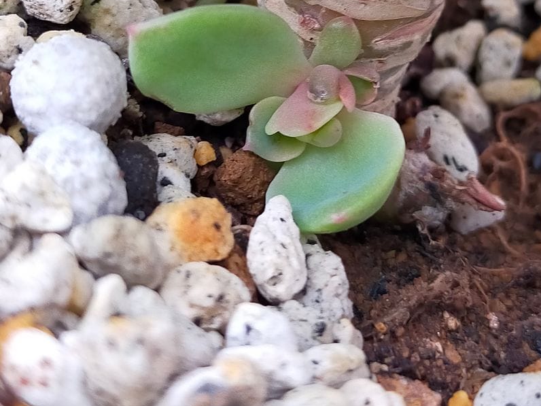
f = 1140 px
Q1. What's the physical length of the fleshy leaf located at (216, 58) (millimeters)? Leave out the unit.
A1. 15

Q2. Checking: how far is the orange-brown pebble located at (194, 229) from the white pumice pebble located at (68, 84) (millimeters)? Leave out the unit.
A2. 16

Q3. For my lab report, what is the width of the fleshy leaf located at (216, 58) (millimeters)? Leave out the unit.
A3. 9

